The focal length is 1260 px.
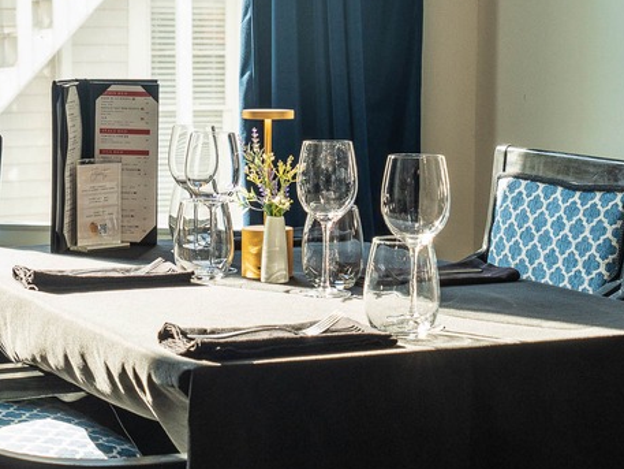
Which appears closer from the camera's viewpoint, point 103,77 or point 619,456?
point 619,456

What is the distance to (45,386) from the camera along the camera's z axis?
2113 millimetres

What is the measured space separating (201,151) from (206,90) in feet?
7.36

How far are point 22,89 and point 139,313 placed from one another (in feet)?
9.41

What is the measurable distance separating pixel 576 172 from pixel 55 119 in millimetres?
1153

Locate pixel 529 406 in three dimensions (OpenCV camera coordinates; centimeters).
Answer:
(28, 22, 165)

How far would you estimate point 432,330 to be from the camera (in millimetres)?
1741

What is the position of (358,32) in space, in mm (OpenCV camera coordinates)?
(146, -638, 3988)

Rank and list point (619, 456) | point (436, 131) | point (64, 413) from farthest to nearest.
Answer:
1. point (436, 131)
2. point (64, 413)
3. point (619, 456)

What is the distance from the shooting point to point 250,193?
2.18 metres

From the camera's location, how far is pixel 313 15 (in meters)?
3.97

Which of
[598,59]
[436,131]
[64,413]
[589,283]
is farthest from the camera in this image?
[436,131]

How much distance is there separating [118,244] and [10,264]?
0.26 meters

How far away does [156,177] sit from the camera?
2.60 metres

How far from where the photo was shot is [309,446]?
1.54 m

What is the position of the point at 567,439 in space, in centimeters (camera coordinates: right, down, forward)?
(34, 27, 169)

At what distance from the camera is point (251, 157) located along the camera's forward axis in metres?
2.27

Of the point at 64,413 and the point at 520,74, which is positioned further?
the point at 520,74

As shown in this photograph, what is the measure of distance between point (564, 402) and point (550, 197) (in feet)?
4.12

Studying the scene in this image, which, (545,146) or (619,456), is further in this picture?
(545,146)

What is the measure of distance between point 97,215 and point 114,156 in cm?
13

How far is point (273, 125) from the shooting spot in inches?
156

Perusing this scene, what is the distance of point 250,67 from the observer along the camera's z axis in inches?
156
